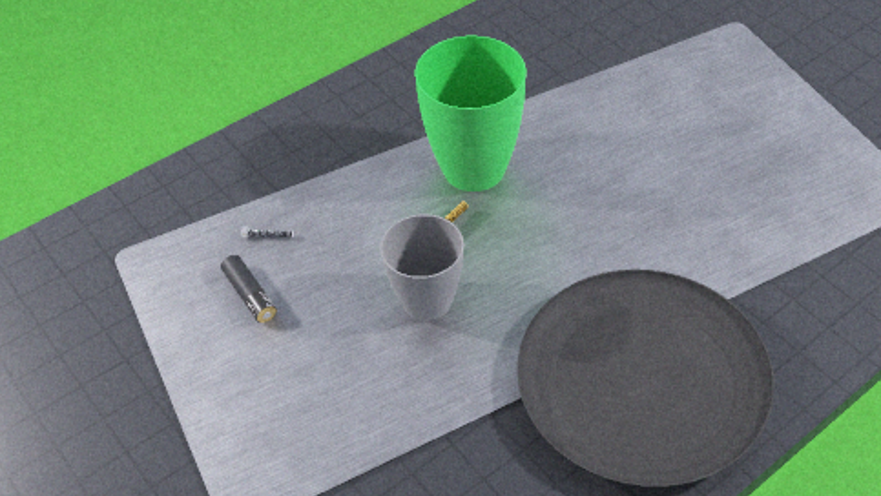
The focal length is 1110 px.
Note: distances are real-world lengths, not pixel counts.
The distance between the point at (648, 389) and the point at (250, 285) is 32.7 centimeters.
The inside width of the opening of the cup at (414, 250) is 6.1 centimeters.
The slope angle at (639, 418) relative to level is 0°.
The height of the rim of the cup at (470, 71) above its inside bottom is 11.2 centimeters.
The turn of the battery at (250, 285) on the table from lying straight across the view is 57°.
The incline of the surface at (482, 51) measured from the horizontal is 88°.
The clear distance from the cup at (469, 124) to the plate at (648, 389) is 13.2 centimeters.
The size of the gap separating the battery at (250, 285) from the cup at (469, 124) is 18.5 centimeters.
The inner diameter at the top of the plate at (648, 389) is 19.2 centimeters.
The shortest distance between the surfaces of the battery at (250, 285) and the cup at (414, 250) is 9.5 centimeters.
